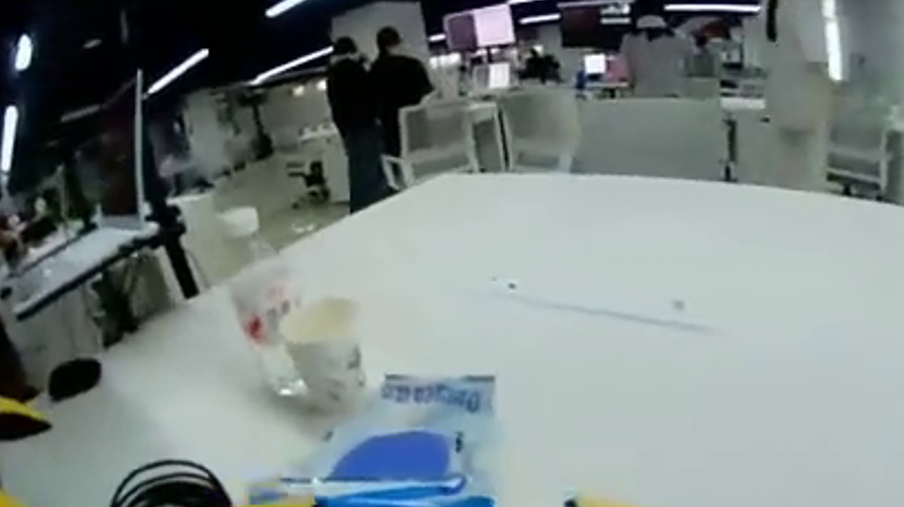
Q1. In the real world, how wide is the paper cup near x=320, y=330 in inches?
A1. around 2.2 inches

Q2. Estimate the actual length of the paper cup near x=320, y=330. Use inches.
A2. around 3.7 inches

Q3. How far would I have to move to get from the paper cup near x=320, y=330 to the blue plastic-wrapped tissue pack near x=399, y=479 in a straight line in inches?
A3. around 5.5 inches

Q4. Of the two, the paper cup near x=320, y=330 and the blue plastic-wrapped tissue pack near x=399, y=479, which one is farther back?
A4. the paper cup

